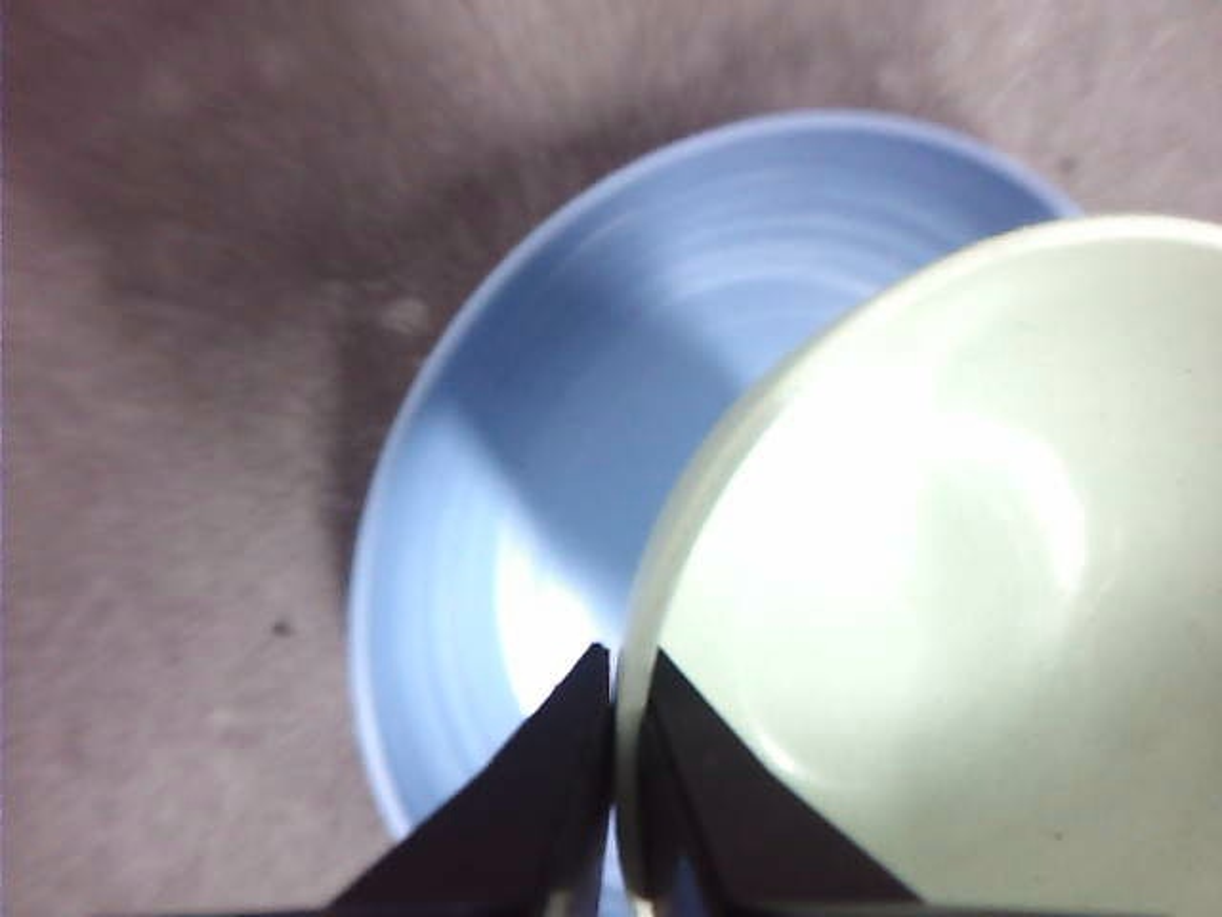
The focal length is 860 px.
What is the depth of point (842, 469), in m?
0.16
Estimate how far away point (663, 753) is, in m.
0.09
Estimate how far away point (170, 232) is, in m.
0.17
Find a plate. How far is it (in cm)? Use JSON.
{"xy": [514, 499], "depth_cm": 18.2}
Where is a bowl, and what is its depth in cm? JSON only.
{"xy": [953, 575], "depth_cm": 17.1}
